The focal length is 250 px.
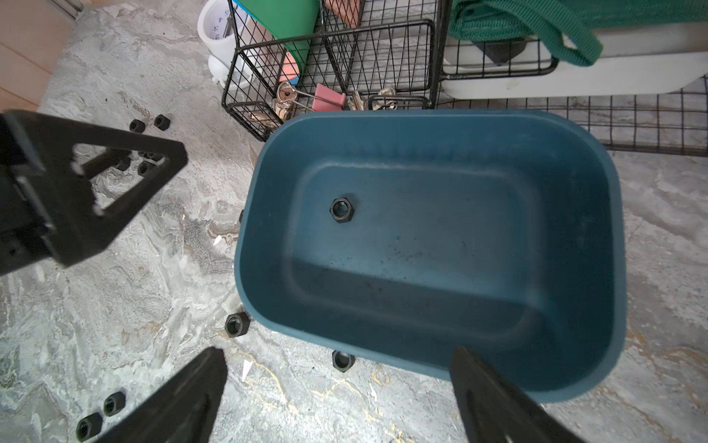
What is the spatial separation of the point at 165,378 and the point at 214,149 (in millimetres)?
254

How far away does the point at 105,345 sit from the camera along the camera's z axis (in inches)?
11.73

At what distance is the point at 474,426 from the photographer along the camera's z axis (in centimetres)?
8.1

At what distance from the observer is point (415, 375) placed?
0.21 meters

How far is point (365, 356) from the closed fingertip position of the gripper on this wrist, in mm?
72

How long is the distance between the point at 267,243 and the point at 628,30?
0.953 feet

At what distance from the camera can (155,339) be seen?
28.1 centimetres

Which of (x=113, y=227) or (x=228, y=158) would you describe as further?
(x=228, y=158)

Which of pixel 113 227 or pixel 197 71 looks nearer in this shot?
pixel 113 227

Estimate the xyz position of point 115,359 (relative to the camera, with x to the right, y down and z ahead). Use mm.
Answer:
(-263, 154, 290)

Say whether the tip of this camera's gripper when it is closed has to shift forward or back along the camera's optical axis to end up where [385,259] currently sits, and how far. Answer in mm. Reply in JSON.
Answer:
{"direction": "forward", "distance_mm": 137}

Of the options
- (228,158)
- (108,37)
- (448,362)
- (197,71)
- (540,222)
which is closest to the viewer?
(448,362)

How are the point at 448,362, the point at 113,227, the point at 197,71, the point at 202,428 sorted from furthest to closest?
the point at 197,71
the point at 448,362
the point at 113,227
the point at 202,428

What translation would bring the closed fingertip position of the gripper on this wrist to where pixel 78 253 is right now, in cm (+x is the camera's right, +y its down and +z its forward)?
(-13.2, -3.4, 2.9)

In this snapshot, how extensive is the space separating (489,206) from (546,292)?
74 millimetres

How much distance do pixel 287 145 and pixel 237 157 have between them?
0.11 m

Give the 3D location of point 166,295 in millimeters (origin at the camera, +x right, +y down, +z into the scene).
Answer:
(-204, 84, 290)

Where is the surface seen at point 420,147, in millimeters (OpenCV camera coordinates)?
(71, -59, 221)

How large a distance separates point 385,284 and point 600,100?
235 millimetres

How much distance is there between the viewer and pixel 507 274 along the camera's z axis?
20.4 cm

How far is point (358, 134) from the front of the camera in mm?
228

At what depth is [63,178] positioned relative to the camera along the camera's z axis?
0.12m

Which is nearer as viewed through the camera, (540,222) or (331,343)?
(331,343)

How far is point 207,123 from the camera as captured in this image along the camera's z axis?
0.34m

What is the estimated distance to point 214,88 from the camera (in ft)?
1.16

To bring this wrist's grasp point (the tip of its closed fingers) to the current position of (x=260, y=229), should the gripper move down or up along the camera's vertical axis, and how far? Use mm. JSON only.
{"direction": "up", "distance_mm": 42}

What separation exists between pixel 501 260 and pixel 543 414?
17.1 centimetres
